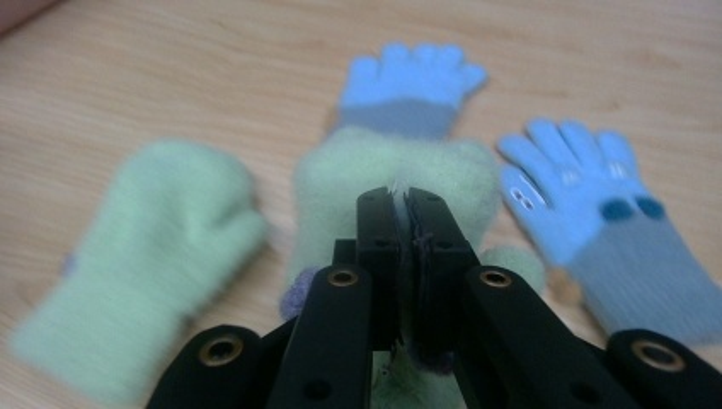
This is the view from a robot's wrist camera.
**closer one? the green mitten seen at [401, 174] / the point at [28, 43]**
green mitten seen at [401, 174]

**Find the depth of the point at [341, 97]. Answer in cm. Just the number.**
23.4

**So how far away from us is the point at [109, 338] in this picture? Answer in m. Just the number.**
0.137

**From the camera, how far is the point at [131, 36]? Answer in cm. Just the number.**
28.2

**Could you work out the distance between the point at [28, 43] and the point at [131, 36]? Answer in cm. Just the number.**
7.2

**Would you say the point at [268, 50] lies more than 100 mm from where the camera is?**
yes

